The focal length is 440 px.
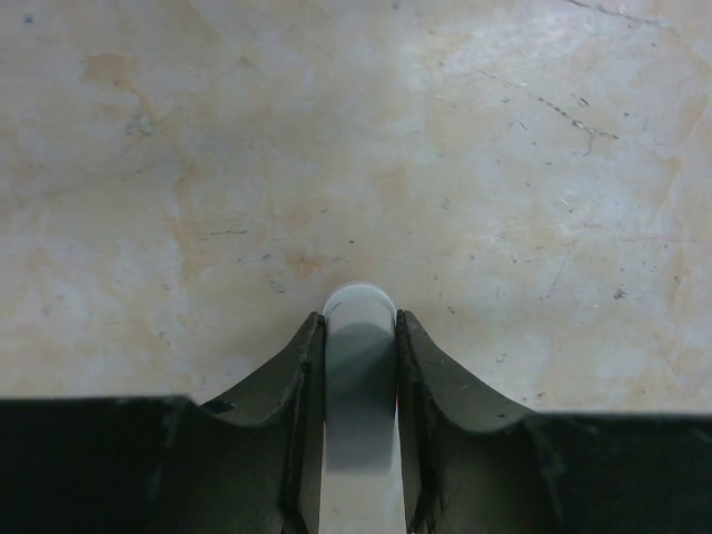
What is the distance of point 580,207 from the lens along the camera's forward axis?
164 mm

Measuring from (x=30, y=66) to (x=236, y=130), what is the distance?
0.092 m

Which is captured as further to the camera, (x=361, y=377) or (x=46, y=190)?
(x=46, y=190)

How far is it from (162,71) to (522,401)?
19.8 centimetres

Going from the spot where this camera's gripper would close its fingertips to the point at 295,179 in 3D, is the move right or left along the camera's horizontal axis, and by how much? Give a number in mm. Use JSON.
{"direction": "left", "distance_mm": 27}

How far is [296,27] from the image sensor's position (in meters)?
0.166

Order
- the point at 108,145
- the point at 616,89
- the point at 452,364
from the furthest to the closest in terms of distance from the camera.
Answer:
the point at 108,145 → the point at 616,89 → the point at 452,364

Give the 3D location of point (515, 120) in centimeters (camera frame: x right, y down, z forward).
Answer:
(5.8, -5.5, 16.2)

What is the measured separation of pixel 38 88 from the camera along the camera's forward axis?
0.180m

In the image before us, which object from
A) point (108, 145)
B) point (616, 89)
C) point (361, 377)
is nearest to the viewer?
point (361, 377)

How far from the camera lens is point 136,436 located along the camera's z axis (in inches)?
1.30

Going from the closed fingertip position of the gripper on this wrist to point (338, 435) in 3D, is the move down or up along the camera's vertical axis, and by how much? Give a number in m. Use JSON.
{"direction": "down", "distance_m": 0.032}

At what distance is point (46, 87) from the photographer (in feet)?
0.590

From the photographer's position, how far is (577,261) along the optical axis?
16.7 cm

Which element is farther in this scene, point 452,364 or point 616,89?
point 616,89

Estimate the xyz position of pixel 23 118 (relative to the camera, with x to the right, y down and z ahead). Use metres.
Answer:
(-0.144, -0.063, 0.183)

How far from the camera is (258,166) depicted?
17.5 cm

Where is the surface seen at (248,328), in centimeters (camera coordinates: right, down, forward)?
(-4.8, 2.6, 18.5)

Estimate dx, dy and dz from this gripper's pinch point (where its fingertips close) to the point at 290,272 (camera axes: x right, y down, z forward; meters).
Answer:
(-0.030, -0.017, 0.031)

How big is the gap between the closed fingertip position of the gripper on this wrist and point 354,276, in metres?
0.032

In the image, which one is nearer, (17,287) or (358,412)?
(358,412)

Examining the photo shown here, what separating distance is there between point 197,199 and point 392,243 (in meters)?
0.083

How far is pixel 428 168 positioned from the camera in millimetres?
168

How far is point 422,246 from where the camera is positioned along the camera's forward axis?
6.80 inches

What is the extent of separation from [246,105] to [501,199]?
0.350ft

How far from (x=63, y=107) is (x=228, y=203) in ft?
0.266

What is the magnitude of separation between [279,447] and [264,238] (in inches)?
4.95
